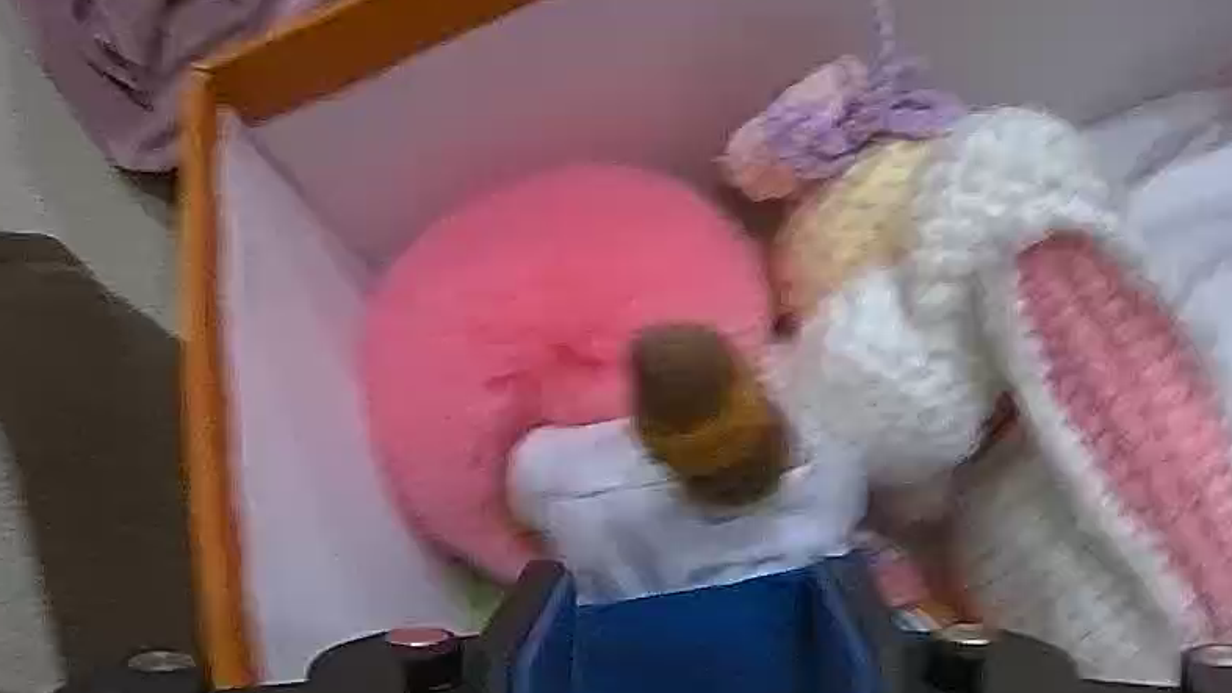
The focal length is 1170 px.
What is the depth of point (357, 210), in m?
0.198
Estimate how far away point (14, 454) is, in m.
0.264
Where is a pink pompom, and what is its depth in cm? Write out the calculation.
Position in the image: (504, 319)
Opposite edges: (389, 476), (699, 196)
Size in the image = sqrt((699 - 389)^2 + (476 - 196)^2) = 418 px
True size: about 7.1 cm
Depth = focal length * true size / size in the image = 1170 * 7.1 / 418 = 19.9 cm
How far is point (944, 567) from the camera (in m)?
0.187
